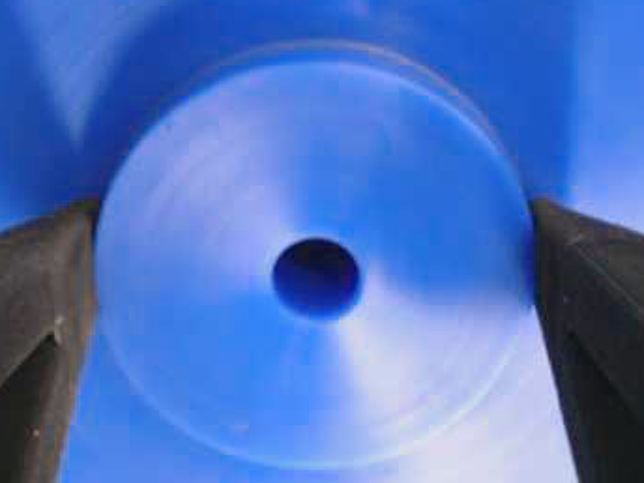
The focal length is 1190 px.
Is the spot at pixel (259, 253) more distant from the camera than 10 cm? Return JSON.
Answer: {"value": true}
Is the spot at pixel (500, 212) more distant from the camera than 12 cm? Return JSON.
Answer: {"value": true}
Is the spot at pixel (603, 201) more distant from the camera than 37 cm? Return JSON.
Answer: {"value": false}
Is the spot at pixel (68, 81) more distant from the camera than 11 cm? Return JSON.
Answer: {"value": true}
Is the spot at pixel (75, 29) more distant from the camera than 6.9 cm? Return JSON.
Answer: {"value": true}
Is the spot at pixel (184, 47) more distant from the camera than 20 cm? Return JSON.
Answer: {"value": false}
